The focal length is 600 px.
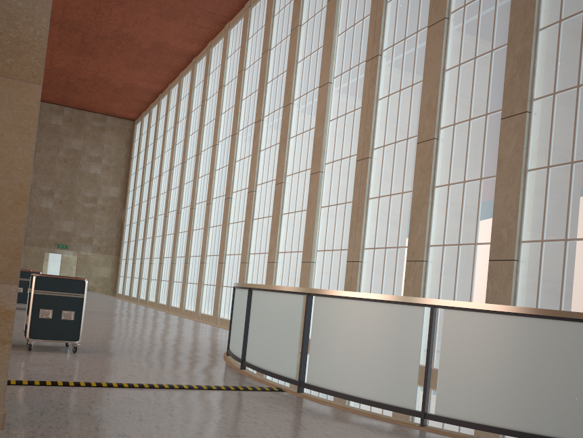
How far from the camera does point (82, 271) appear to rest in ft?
188

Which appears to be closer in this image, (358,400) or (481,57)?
(358,400)

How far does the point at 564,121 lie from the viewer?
44.6 ft

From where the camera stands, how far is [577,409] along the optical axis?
722cm

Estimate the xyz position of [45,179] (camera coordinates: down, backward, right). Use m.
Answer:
(-3.76, -56.53, -23.26)

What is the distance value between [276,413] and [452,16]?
13.7 metres

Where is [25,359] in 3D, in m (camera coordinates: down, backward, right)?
(2.51, -10.49, -4.79)

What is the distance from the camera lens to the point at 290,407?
28.0 feet

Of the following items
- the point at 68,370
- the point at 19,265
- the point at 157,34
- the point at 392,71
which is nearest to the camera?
the point at 19,265

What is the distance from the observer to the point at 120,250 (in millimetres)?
59070

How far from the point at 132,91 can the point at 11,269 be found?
4798 cm

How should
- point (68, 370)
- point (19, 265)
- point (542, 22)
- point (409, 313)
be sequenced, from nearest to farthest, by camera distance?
1. point (19, 265)
2. point (409, 313)
3. point (68, 370)
4. point (542, 22)

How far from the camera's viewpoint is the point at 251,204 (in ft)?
96.0

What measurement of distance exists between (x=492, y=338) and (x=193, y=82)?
37271 millimetres

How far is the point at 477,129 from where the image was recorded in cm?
1604

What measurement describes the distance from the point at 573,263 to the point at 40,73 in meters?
11.0

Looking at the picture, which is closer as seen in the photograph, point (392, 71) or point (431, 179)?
point (431, 179)

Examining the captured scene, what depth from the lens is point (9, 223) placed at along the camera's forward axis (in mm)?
5988

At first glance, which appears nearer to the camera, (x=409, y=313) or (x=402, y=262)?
(x=409, y=313)

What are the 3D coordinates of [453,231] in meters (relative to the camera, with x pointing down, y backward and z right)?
(0.36, -16.24, 4.35)

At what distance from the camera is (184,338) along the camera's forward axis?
17.6m

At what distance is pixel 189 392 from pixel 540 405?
4.89m

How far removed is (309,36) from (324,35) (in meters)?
1.82
